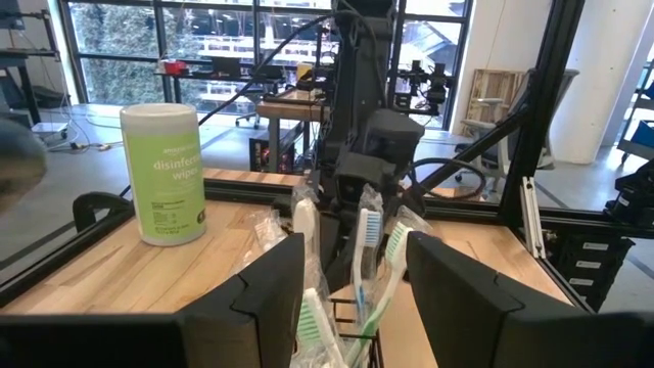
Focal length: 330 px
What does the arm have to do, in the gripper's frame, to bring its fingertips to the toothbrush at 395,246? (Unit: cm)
Right by 3.6 cm, down by 6.3 cm, forward by 10.8 cm.
